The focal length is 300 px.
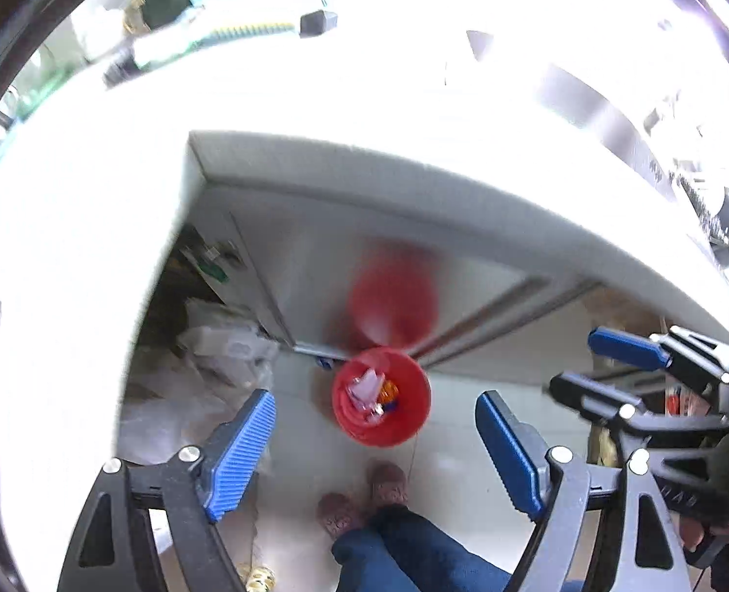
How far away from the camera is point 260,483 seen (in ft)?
2.14

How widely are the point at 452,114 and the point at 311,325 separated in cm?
45.7

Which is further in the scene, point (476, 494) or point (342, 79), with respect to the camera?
point (476, 494)

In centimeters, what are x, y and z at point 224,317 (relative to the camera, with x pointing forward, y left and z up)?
(51.0, 25.8, -3.8)

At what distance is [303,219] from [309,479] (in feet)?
2.36

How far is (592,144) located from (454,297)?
0.697ft

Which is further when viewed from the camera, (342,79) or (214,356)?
(214,356)

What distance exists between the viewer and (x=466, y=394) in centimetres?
81.8

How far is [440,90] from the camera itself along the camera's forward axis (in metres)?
0.14

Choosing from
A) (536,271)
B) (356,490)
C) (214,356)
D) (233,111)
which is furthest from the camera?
(356,490)

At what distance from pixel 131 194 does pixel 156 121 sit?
0.04 m

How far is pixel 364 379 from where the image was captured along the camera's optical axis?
0.68 meters

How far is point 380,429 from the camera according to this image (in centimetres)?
66.4

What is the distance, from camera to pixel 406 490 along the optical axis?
64.9 cm

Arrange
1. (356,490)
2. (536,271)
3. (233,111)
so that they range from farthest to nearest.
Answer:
(356,490) > (536,271) > (233,111)

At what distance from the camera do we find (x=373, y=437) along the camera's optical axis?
63.4 cm

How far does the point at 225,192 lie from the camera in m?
0.19

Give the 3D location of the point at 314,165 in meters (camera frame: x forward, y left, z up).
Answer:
(0.151, 0.027, 0.071)

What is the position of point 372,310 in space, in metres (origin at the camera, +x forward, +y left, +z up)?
(0.399, -0.011, -0.019)

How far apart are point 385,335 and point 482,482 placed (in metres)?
0.62

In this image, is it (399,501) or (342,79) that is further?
(399,501)

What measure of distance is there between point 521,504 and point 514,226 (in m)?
0.15

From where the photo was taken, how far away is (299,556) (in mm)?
586
